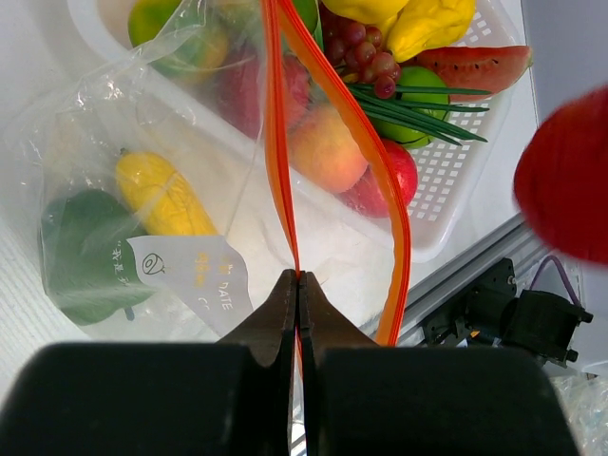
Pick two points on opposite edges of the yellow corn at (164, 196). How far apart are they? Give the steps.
True span ≈ 4.4 cm
Edges: (138, 216), (187, 181)
Span in pixels = √((187 − 138)² + (216 − 181)²) = 60 px
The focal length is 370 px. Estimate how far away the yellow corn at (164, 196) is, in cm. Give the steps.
Distance from the camera = focal length × true span / span in pixels = 370 × 4.4 / 60 = 27.1 cm
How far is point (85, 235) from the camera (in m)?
0.278
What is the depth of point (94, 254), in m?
0.270
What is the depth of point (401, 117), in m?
0.342
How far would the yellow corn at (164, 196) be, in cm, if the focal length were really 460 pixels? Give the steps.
Distance from the camera = focal length × true span / span in pixels = 460 × 4.4 / 60 = 33.7 cm
